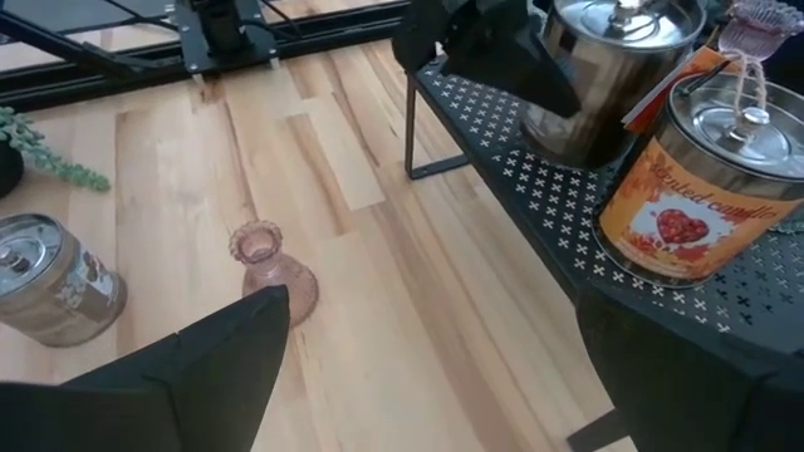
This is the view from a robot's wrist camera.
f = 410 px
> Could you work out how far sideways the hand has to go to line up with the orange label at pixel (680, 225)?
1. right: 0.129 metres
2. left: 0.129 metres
1
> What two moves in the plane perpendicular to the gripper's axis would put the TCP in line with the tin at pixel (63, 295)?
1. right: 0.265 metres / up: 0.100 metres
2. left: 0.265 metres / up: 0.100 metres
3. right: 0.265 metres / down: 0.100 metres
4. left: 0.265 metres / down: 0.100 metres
4
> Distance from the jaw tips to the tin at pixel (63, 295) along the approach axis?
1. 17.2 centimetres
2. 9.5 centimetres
1
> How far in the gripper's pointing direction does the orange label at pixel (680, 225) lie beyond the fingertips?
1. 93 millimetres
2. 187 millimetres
1
